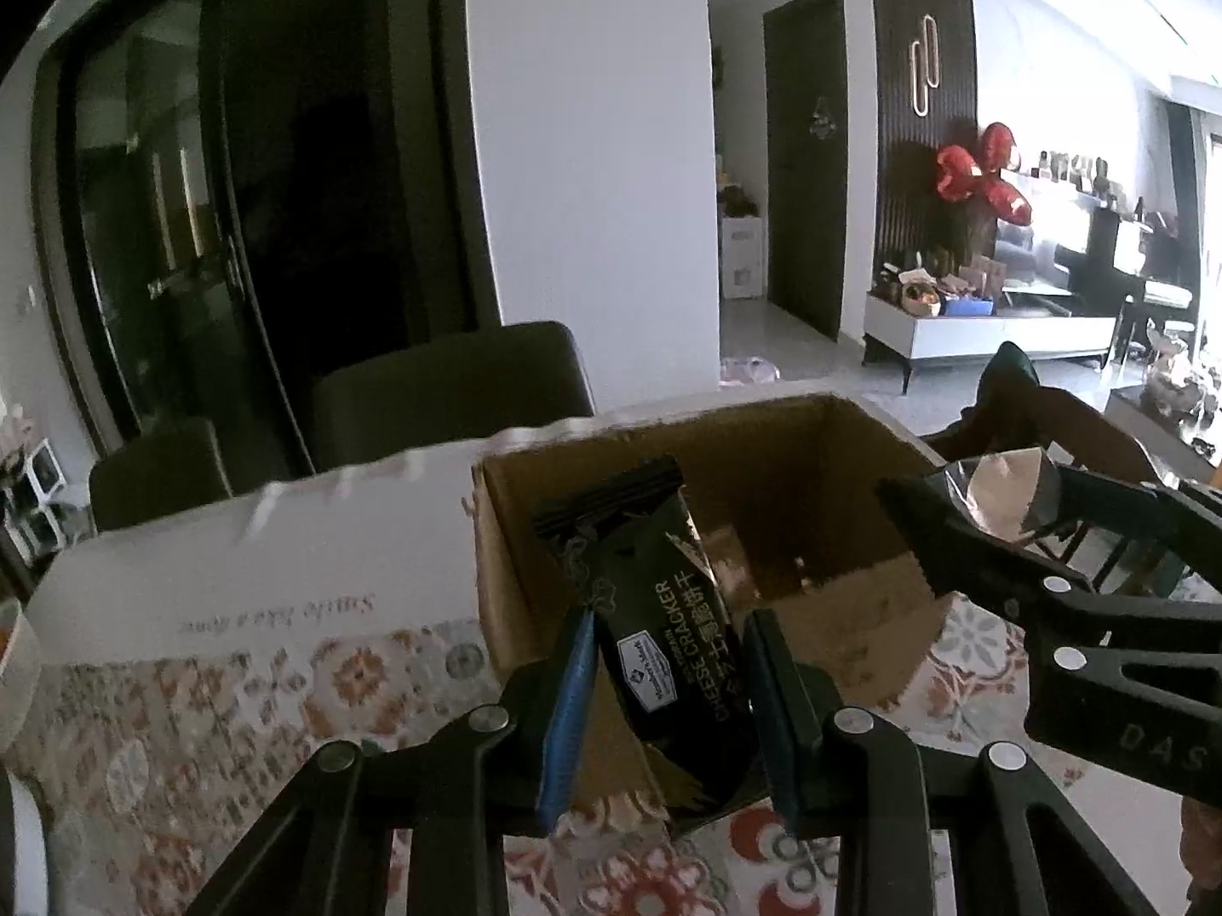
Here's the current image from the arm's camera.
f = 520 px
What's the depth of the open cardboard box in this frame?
That's 34.1 cm.
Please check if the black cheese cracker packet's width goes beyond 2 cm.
Yes
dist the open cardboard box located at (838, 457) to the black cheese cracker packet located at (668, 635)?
That's roughly 25.7 cm.
